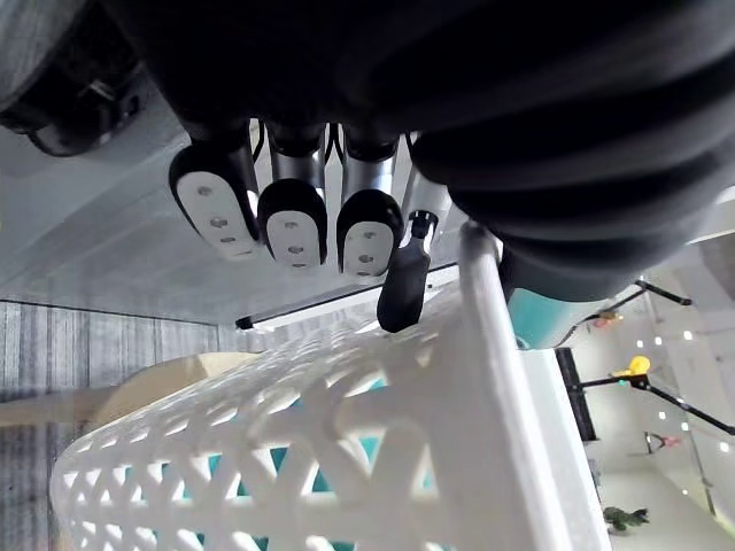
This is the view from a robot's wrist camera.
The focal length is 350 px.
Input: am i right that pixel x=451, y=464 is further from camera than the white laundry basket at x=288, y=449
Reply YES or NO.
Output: NO.
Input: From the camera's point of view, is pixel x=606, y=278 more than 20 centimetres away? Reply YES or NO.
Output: NO.
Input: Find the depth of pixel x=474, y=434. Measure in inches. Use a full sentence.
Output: The range from the camera to pixel x=474, y=434 is 2.6 inches.
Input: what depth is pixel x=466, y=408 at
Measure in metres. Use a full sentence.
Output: Seen from the camera, pixel x=466, y=408 lies at a depth of 0.067 metres.
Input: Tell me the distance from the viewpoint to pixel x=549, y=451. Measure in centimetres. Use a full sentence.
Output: From where the picture was taken, pixel x=549, y=451 is about 24.1 centimetres away.
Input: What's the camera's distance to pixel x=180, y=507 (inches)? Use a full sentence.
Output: The distance between the lens and pixel x=180, y=507 is 4.8 inches.
